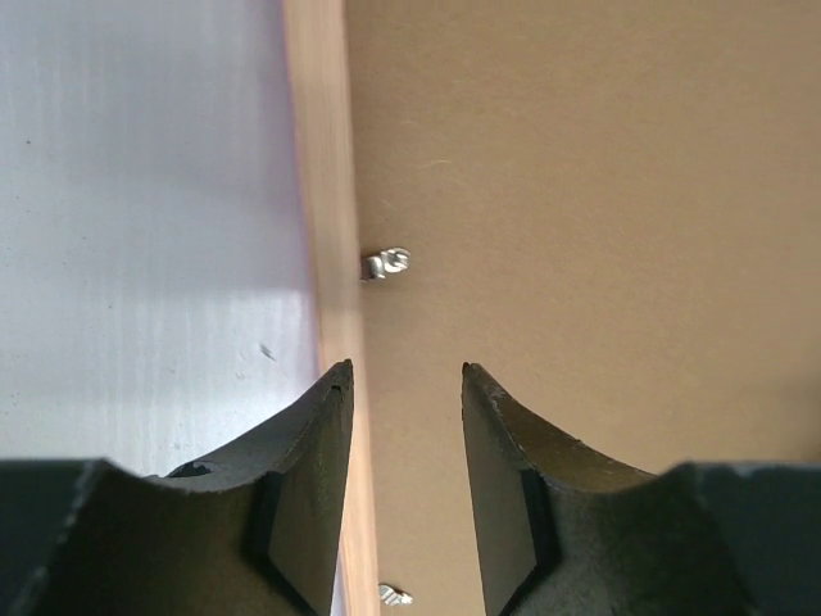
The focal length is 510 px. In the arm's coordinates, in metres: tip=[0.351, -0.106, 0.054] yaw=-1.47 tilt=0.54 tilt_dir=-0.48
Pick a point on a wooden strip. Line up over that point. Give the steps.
Wooden strip: at (314, 22)
Spot straight below the gripper: (374, 321)
Error right in the picture ≈ -0.015 m
Error up in the picture ≈ 0.094 m
Picture right, in the arm's axes = (cos(yaw), sin(yaw)) = (cos(-1.47), sin(-1.47)) = (0.101, -0.995)
Picture up, in the arm's axes = (-sin(yaw), cos(yaw)) = (0.995, 0.101)
Move = error right × picture right + error up × picture up = -0.015 × (0.101, -0.995) + 0.094 × (0.995, 0.101) = (0.092, 0.024) m
Target = tip + move = (0.351, -0.106) + (0.092, 0.024) = (0.443, -0.082) m
Length of the move = √(0.092² + 0.024²) = 0.095 m
Lined up before the move (within 0.02 m)? 0.095 ≥ 0.02, so no
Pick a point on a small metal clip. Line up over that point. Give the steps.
Small metal clip: at (394, 259)
Spot straight below the gripper: (374, 321)
Error right in the picture ≈ 0.007 m
Error up in the picture ≈ 0.023 m
Picture right, in the arm's axes = (cos(yaw), sin(yaw)) = (cos(-1.47), sin(-1.47)) = (0.101, -0.995)
Picture up, in the arm's axes = (-sin(yaw), cos(yaw)) = (0.995, 0.101)
Move = error right × picture right + error up × picture up = 0.007 × (0.101, -0.995) + 0.023 × (0.995, 0.101) = (0.024, -0.005) m
Target = tip + move = (0.351, -0.106) + (0.024, -0.005) = (0.375, -0.111) m
Length of the move = √(0.024² + (-0.005)²) = 0.025 m
Lined up before the move (within 0.02 m)? 0.025 ≥ 0.02, so no
